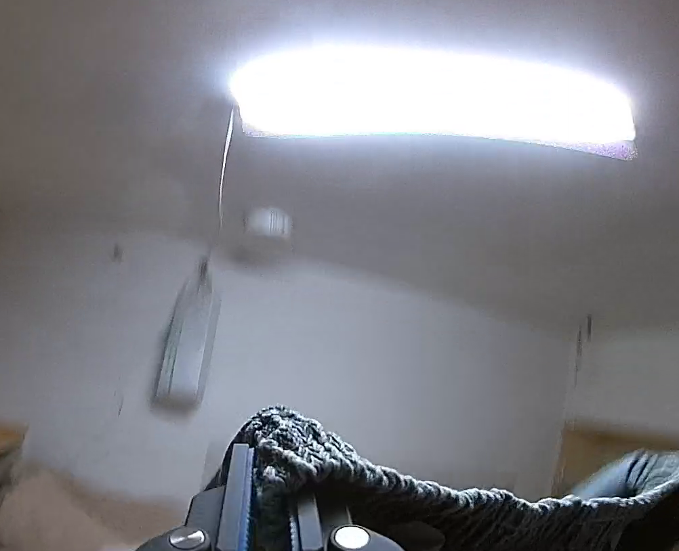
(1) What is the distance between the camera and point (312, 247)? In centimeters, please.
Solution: 114
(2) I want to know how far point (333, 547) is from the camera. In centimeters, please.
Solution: 7
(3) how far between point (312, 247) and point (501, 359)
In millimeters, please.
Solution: 828
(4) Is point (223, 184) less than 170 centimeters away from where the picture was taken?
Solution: yes
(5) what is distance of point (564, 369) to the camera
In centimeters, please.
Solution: 156
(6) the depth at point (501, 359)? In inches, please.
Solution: 57
